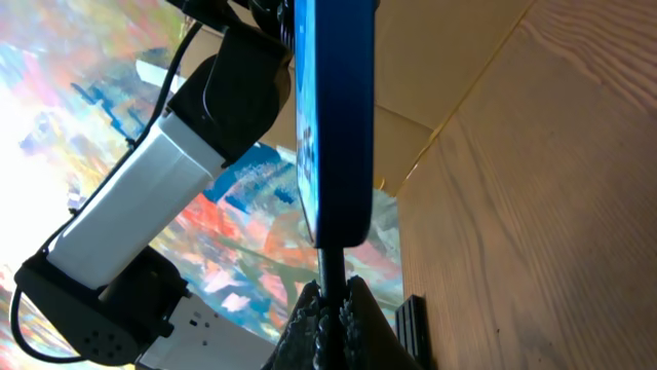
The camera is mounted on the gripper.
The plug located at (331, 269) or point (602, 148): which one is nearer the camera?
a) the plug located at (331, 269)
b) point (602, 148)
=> a)
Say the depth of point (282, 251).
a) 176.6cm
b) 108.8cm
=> b)
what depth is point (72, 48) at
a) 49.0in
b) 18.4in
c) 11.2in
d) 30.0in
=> d)
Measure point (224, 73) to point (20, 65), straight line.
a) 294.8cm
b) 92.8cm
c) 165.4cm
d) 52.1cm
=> b)
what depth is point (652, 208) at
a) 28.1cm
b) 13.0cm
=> a)
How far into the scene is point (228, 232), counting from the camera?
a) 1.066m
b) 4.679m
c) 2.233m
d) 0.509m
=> a)
